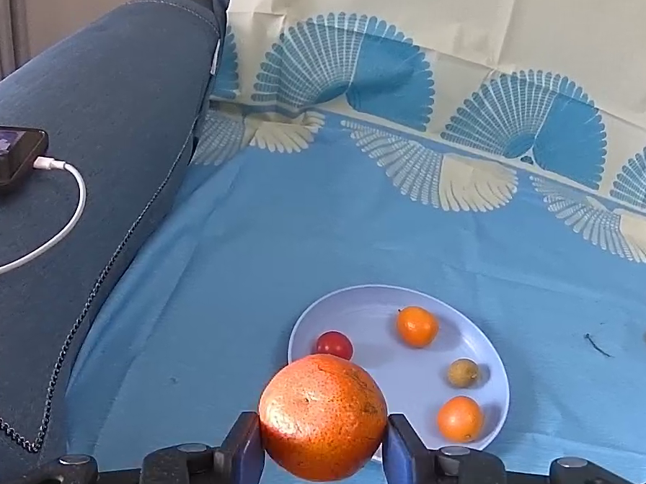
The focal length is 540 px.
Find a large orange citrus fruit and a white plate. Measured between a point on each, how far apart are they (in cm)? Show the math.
Large orange citrus fruit: pixel (323, 411), depth ≈ 13.0 cm
White plate: pixel (411, 375), depth ≈ 45.9 cm
Difference across the image ≈ 8.4 cm
Depth difference = 45.9 − 13.0 = 32.9 cm
Total distance = √(difference across the image² + depth difference²) = √(8.4² + 32.9²) = 34.0 cm
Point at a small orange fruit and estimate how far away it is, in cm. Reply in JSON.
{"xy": [458, 420], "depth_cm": 40.0}
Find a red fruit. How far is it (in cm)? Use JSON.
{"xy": [334, 339], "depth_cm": 44.3}
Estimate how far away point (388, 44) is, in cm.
66.6
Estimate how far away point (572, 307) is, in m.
0.568
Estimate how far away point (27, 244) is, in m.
0.304
